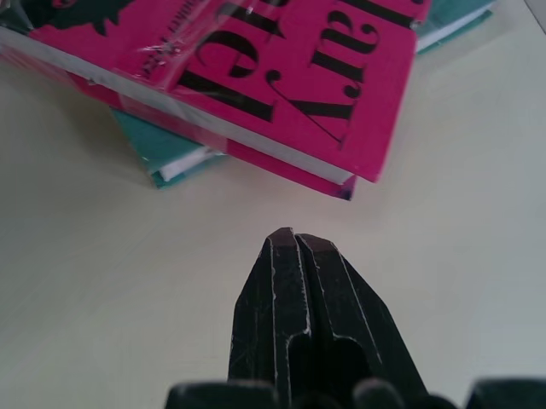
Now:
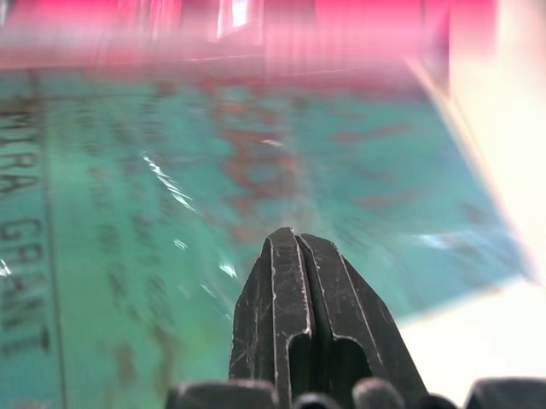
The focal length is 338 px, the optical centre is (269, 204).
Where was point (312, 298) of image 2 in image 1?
on the gripper
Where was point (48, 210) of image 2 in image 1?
out of view
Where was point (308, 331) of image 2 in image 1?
on the gripper
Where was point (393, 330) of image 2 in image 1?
on the gripper
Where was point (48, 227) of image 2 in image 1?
out of view
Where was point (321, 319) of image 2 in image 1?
on the gripper
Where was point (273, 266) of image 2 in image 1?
on the gripper
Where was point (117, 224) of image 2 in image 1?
out of view
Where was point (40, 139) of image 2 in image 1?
out of view
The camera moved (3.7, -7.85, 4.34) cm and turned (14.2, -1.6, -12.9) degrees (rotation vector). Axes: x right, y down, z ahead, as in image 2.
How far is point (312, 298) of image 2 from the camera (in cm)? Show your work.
Match in image 1: it moves with the camera, so can't triangulate
Depth: about 6.7 cm
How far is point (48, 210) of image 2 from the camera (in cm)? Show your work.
Match in image 1: out of view, so can't triangulate
Depth: about 11.6 cm
